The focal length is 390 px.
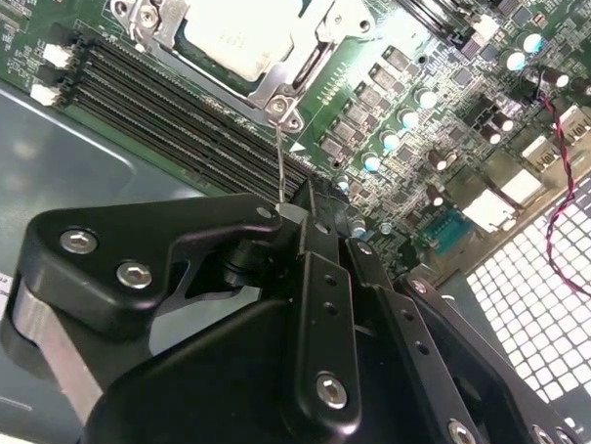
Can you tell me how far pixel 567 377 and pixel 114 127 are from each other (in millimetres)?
228

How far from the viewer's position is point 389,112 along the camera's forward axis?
196 mm

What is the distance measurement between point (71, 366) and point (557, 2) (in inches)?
8.75

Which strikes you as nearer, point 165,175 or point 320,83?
point 320,83

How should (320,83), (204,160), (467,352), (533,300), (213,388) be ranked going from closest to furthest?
(213,388)
(467,352)
(533,300)
(320,83)
(204,160)

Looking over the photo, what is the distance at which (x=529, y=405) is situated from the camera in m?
0.085

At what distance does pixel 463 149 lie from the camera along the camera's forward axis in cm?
20.7

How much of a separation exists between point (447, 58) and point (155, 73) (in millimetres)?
139

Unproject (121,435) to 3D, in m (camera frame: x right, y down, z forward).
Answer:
(-0.023, 0.028, 0.049)

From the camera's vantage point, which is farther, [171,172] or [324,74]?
[171,172]

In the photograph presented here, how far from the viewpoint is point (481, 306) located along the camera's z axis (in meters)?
0.191

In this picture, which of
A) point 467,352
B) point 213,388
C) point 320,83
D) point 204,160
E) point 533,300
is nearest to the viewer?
point 213,388

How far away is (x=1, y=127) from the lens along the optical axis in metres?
0.188

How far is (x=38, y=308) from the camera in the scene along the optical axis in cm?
6.8

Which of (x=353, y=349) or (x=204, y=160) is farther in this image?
(x=204, y=160)

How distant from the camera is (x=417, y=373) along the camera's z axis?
7.4 cm

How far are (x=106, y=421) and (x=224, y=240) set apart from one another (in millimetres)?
52

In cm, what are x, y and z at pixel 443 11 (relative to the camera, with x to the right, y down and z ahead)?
(6.5, -9.2, 16.9)

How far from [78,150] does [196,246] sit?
0.144m

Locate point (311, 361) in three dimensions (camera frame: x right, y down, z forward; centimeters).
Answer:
(0.3, 2.4, 6.6)

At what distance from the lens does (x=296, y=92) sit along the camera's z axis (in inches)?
7.33

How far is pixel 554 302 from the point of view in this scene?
16.0cm

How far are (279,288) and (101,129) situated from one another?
0.497 ft
